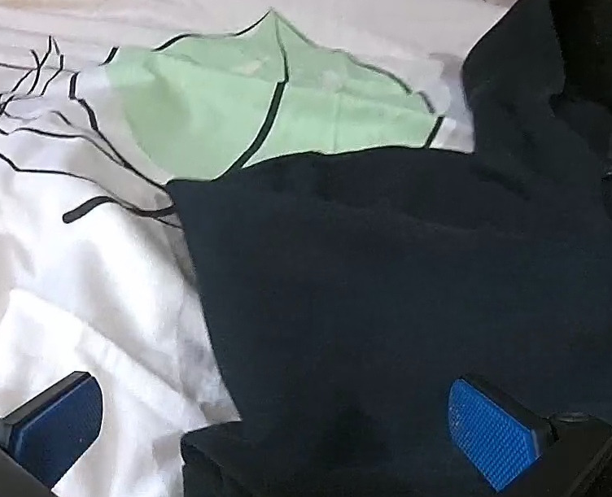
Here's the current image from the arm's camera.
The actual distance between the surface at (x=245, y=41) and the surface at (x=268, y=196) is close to 23.7 centimeters.
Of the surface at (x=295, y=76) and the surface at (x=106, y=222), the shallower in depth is the surface at (x=106, y=222).
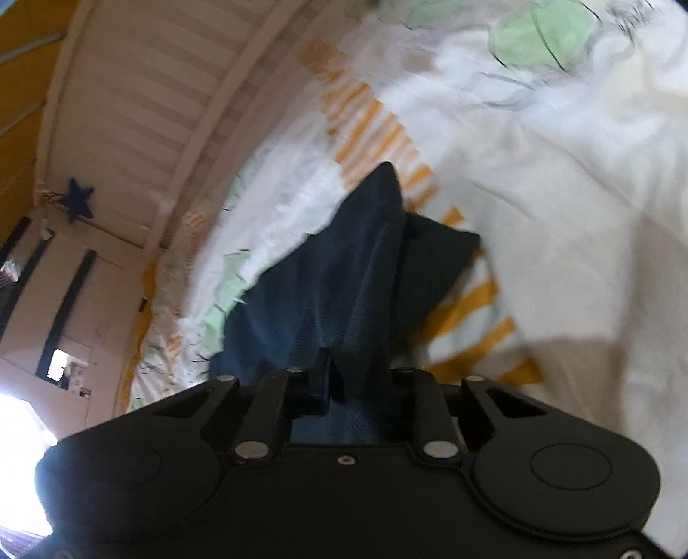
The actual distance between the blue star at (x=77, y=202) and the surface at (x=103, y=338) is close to 69.2 centimeters.
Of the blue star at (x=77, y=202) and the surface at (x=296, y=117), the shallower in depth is the surface at (x=296, y=117).
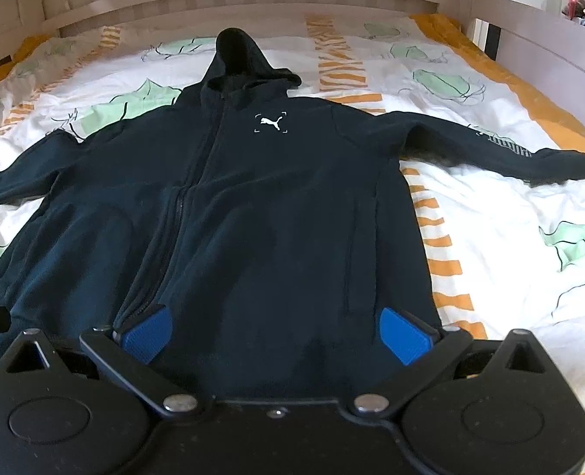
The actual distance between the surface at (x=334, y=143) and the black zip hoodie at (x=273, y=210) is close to 13.7 centimeters.
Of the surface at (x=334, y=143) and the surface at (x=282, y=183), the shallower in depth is the surface at (x=282, y=183).
